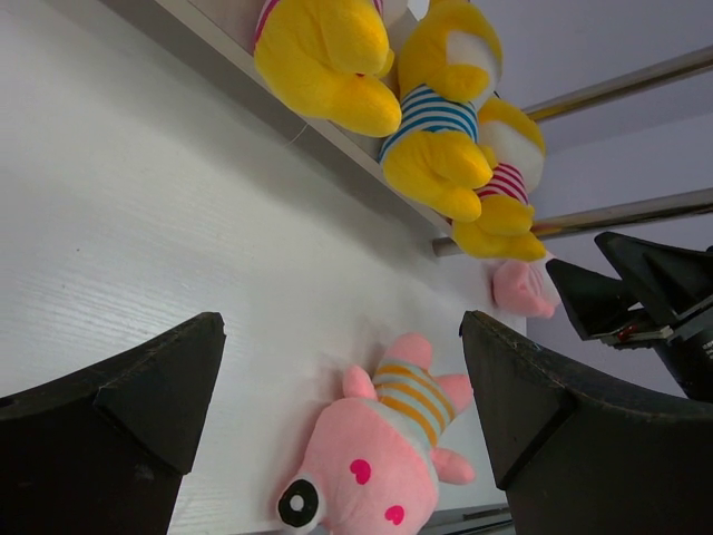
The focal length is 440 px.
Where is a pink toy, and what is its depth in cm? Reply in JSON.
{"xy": [372, 468], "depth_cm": 29.6}
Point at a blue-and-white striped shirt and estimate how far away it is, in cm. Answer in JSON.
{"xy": [429, 112], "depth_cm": 32.6}
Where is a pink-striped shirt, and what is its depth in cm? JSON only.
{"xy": [506, 183], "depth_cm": 42.9}
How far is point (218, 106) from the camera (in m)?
0.313
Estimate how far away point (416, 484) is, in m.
0.307
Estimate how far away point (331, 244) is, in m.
0.396
